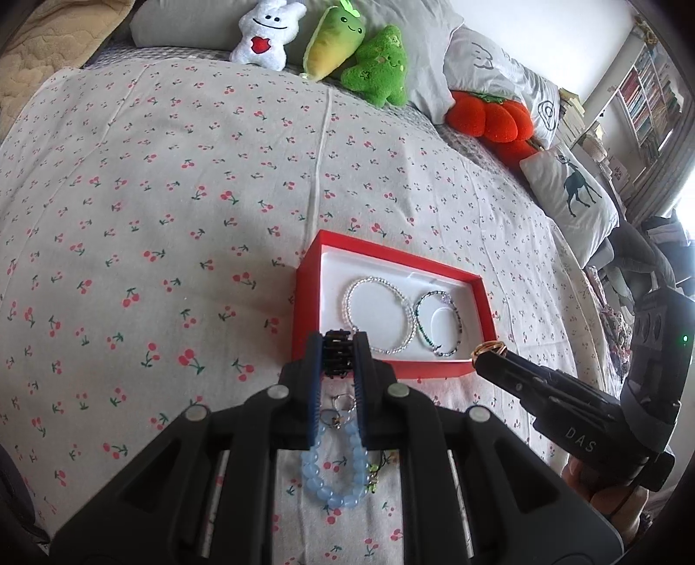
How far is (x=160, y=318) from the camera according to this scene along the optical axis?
0.153 meters

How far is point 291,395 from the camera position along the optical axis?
0.076 meters

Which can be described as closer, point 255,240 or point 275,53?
point 255,240

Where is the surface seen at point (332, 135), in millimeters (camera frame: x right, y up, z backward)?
(-4, 184, -323)

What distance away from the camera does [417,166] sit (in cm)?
36.9

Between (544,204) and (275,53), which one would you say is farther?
(544,204)

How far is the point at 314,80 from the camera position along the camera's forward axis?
1.426ft

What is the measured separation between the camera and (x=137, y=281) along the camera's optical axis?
0.516 feet

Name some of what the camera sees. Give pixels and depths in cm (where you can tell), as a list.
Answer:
- gold ornate ring (487, 347)
- green-and-dark bead bracelet (438, 323)
- red box (307, 278): 18.8 cm
- clear bead bracelet (377, 314)
- blue bead bracelet (334, 474)
- deer cushion (569, 191)

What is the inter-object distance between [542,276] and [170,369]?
2.026 ft

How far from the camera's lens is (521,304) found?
0.352 metres

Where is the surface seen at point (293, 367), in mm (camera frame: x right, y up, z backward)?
(-15, -34, -94)

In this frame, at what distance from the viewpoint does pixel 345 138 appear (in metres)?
0.329

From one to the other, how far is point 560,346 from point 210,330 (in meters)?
0.537

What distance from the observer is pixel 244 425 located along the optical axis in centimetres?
6.2

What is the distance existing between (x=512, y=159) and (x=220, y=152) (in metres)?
0.848

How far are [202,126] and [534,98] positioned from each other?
116.3 centimetres

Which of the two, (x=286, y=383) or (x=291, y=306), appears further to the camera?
(x=291, y=306)
